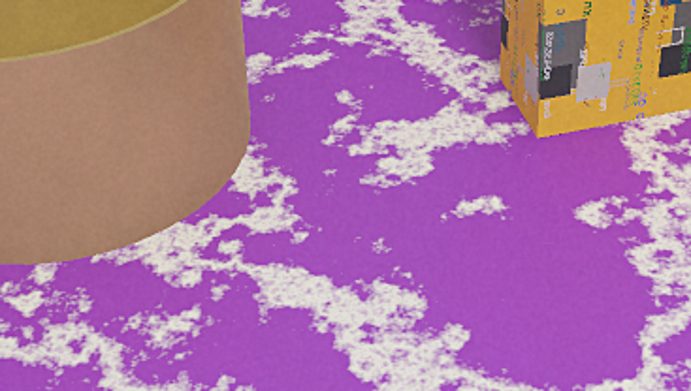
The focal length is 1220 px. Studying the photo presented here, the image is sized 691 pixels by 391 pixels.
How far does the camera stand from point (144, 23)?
0.523m

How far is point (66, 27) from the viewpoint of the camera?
2.354 feet

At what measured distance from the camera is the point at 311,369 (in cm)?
52.1

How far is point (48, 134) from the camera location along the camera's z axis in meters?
0.532

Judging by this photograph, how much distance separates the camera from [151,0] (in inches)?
27.53

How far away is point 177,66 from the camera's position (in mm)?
549

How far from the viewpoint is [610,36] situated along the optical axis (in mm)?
604

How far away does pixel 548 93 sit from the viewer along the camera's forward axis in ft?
2.025
